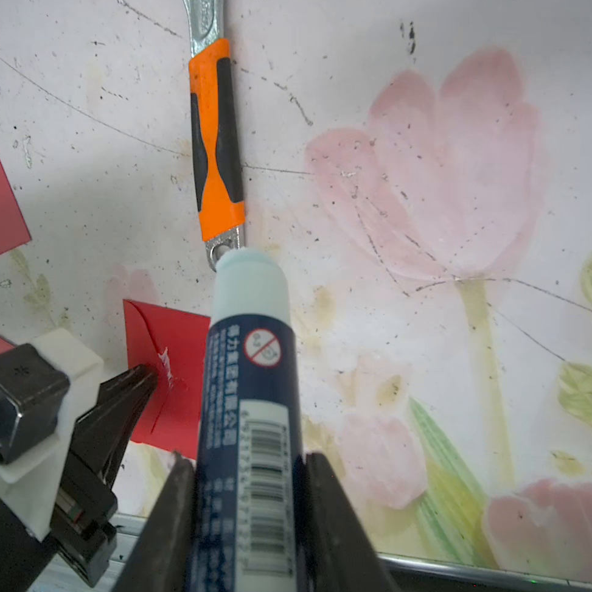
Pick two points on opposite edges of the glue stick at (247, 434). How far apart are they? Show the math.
Physical size ≈ 2.2 cm
Endpoints: (199, 434), (300, 434)
Size in pixels = 300 − 199 = 101 px
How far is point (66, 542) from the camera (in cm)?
20.7
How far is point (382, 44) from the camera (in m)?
0.194
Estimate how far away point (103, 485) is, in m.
0.221
